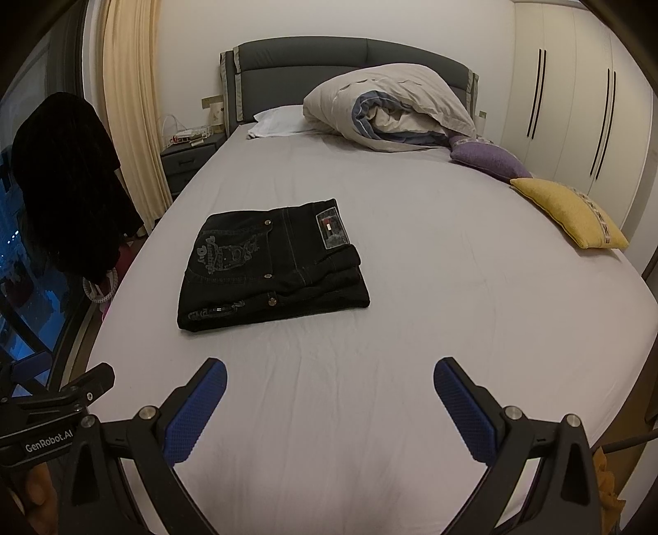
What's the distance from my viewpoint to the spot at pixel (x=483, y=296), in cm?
34.2 centimeters

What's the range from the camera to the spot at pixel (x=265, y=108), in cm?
129.4 centimeters

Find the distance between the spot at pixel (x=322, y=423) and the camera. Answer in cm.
21.4 centimeters

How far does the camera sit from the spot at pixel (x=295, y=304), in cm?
29.9 centimeters

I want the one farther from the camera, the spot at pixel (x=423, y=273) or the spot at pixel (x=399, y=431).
The spot at pixel (x=423, y=273)

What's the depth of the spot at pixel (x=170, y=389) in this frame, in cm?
22.2 centimeters

